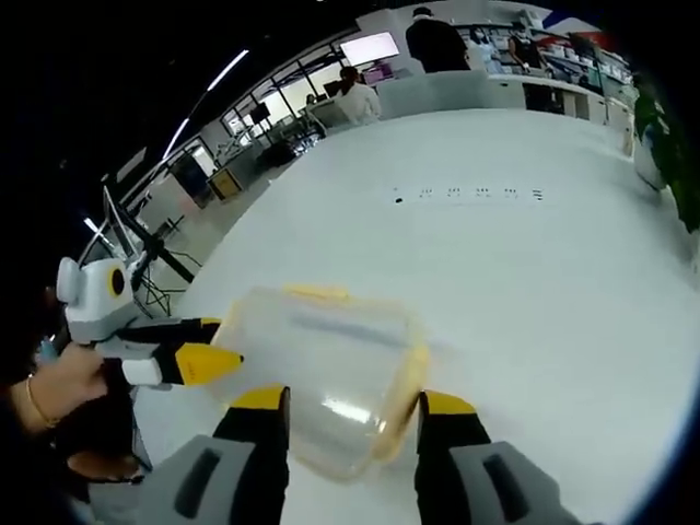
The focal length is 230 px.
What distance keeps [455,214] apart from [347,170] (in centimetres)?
32.7

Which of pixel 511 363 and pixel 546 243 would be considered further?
pixel 546 243

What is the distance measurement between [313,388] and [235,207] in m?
4.072

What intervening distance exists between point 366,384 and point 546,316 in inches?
6.52

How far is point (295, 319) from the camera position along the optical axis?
0.217 metres

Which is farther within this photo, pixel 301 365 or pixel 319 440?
pixel 301 365

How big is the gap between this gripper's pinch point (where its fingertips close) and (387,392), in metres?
0.043

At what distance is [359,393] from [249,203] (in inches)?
143.18

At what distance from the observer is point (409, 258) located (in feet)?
0.829

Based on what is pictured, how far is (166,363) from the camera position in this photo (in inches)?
4.67

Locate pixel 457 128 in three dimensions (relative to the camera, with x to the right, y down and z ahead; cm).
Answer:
(27.8, -40.0, 46.1)

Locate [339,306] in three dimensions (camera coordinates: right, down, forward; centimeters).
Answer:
(-1.1, 2.5, 21.6)

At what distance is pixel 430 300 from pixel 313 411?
0.145 m

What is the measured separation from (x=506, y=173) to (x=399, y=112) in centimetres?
62.4

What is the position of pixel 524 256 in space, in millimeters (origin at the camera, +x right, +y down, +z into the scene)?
(179, -25, 189)

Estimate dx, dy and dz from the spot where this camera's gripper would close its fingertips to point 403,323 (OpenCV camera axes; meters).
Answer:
(0.031, -0.020, 0.058)

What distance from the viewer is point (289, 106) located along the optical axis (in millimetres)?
4140

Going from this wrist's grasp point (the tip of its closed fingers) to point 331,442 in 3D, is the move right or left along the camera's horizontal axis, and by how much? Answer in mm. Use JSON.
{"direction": "left", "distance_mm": 26}

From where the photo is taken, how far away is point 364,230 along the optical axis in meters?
0.319

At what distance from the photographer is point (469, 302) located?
0.190 meters

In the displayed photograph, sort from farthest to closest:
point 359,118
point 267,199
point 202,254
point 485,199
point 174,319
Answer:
point 202,254, point 359,118, point 267,199, point 485,199, point 174,319

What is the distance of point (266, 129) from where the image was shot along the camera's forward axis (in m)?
3.997

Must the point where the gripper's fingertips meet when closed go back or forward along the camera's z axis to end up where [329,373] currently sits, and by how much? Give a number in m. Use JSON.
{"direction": "forward", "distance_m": 0.053}

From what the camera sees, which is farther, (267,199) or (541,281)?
(267,199)

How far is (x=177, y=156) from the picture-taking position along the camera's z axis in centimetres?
390.2

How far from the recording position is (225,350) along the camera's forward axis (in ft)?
0.486

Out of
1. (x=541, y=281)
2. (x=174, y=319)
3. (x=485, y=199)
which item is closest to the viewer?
(x=541, y=281)
